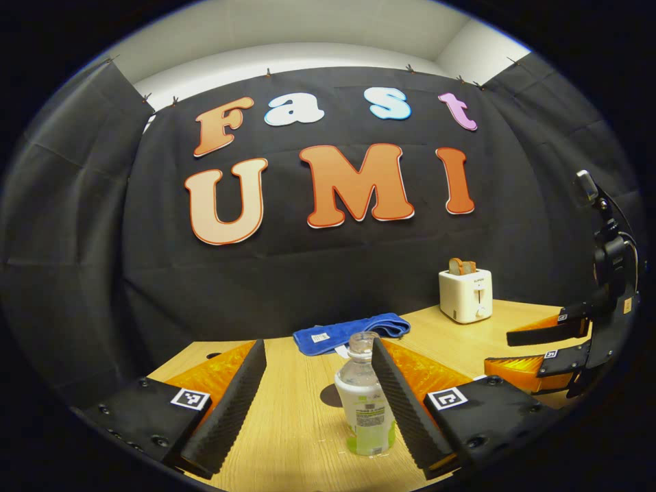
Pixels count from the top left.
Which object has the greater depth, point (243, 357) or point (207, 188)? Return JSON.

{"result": "point (207, 188)"}

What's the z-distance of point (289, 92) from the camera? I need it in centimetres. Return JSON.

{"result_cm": 71.7}

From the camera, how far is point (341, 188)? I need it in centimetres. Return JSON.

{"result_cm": 67.0}

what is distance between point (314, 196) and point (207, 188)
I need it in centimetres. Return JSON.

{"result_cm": 36.8}

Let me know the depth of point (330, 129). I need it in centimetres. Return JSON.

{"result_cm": 69.6}

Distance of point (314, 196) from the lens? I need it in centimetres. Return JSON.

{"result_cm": 65.9}

